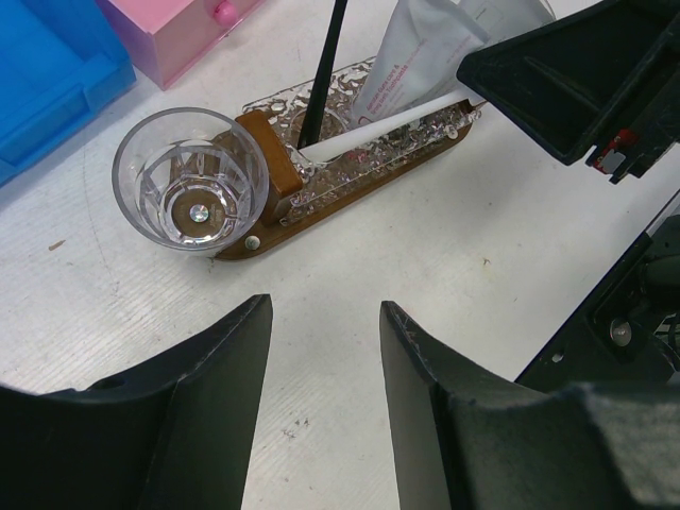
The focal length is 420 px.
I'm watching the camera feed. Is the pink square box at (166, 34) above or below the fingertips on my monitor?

above

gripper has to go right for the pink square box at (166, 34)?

no

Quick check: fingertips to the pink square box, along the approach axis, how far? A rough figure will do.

0.23 meters

